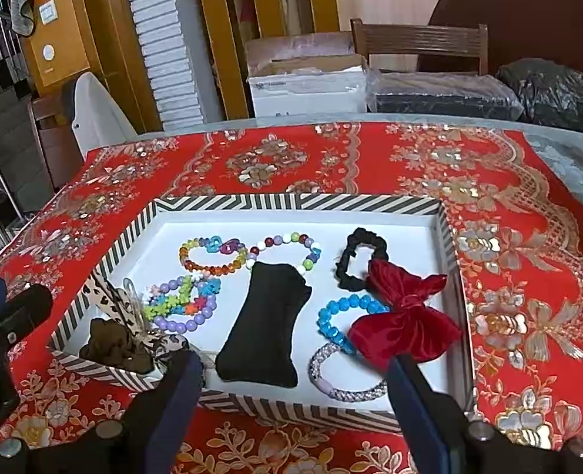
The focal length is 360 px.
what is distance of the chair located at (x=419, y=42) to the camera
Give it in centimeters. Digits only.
85.3

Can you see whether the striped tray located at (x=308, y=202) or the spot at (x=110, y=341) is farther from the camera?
striped tray located at (x=308, y=202)

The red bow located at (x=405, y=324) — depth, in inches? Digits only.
9.7

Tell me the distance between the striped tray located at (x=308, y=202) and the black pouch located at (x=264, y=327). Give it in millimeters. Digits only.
166

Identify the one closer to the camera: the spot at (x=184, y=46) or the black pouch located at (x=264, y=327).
black pouch located at (x=264, y=327)

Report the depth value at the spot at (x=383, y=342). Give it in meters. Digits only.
0.230

